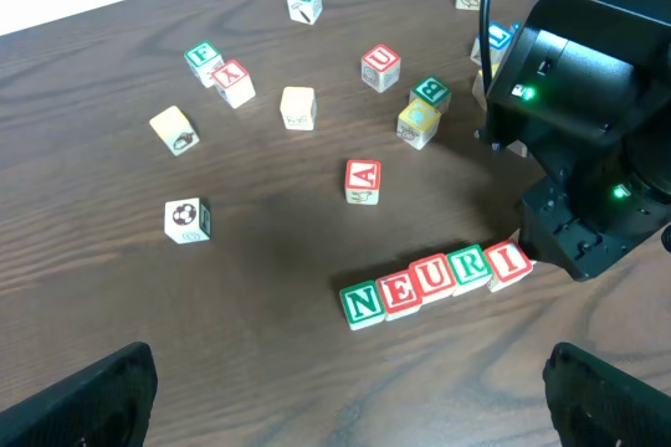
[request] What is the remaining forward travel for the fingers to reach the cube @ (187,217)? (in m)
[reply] 0.244 metres.
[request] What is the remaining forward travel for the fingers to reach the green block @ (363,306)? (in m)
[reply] 0.184 metres.
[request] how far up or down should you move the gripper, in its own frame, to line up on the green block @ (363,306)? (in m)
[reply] Down: 0.124 metres.
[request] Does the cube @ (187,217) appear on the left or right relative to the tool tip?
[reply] Left.
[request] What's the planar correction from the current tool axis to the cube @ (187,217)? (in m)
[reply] Left: 0.138 metres; down: 0.076 metres.
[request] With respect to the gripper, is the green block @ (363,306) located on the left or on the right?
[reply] Right.
